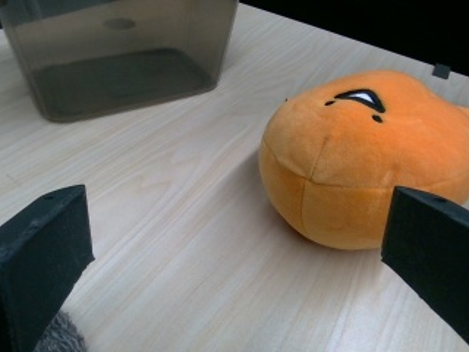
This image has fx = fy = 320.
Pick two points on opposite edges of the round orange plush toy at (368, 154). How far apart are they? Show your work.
Actual span ≈ 12.3 cm
Edges: (273, 205), (459, 106)
Span in pixels = √((459 − 273)² + (205 − 106)²) = 211 px
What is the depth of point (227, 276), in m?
0.206
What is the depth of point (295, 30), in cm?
53.1
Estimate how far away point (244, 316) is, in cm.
18.8
